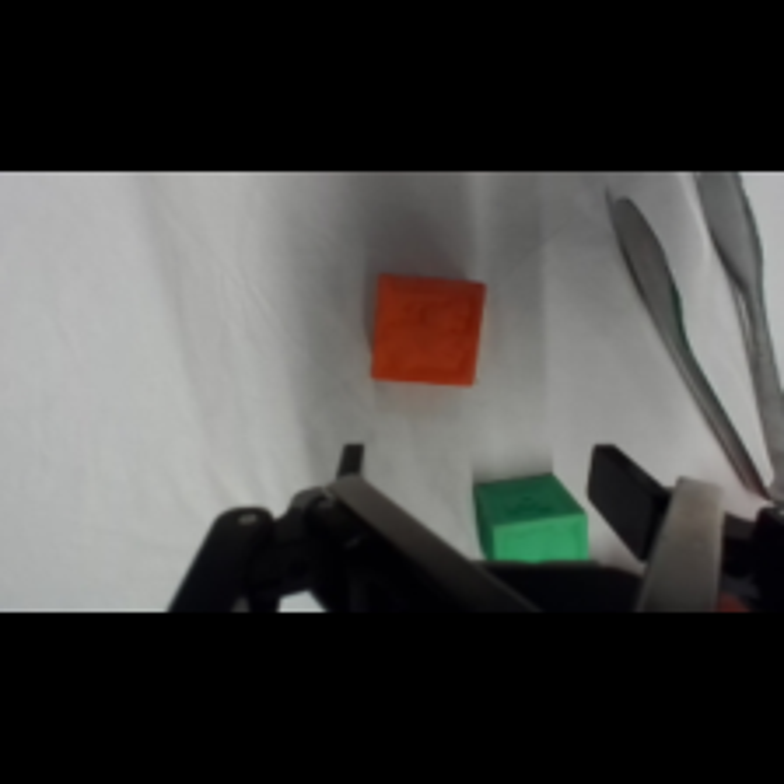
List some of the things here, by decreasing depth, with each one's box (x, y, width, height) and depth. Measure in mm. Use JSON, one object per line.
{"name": "metal knife", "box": [609, 196, 161, 304], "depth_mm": 260}
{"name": "metal knife", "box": [696, 172, 88, 332], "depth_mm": 260}
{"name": "green cube", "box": [476, 476, 112, 88], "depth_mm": 250}
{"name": "orange cube", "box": [371, 276, 115, 109], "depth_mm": 222}

